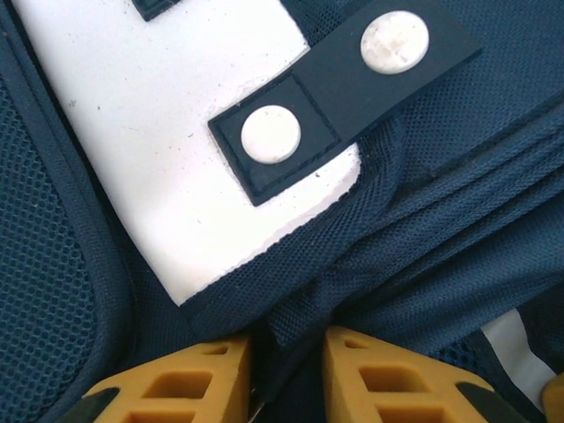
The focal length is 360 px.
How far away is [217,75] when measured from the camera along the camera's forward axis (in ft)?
0.28

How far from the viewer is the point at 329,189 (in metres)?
0.08

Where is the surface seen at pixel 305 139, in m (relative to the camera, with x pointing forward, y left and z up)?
(0.078, -0.005, 0.015)

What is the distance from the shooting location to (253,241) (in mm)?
79

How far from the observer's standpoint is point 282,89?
81 mm

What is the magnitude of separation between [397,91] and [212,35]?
0.05 meters

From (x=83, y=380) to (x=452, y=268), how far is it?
0.09m

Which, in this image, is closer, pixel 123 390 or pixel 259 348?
pixel 123 390

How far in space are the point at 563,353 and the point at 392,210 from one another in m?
0.06

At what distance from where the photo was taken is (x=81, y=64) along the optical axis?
0.303 ft

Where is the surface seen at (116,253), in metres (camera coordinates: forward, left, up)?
(0.087, 0.040, -0.010)

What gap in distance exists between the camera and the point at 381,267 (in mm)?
80

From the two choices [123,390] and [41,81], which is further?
[41,81]

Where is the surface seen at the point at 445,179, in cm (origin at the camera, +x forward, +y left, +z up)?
(7.6, -3.4, 0.7)

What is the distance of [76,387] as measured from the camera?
77 mm

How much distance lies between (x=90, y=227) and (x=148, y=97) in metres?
0.03

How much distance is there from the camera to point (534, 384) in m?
0.09

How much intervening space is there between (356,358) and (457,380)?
0.02 m

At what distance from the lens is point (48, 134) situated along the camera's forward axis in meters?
0.09

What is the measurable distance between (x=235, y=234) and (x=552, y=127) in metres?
0.07
